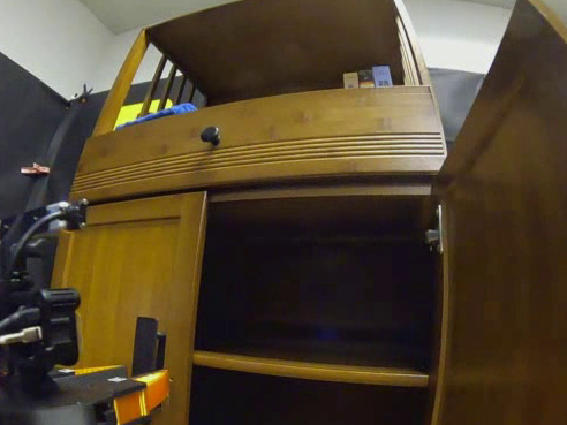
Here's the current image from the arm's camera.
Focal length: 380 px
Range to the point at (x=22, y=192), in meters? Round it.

Around 1.09 meters.

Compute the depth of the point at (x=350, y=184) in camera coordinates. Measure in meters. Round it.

Around 0.41 meters.

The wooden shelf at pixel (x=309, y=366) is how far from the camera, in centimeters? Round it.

Around 34 centimeters.

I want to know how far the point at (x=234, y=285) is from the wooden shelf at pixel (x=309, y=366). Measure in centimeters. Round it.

Around 43 centimeters.

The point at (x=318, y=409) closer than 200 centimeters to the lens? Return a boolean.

True

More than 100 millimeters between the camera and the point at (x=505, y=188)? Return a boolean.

True

